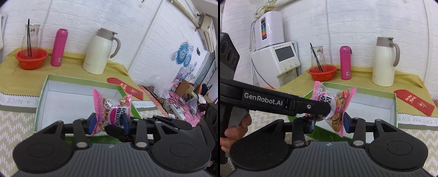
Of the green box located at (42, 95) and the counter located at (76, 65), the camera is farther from the counter.
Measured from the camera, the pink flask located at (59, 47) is 420 millimeters away.
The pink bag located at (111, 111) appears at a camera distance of 140 millimeters.
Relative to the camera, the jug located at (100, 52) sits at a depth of 501 millimeters.
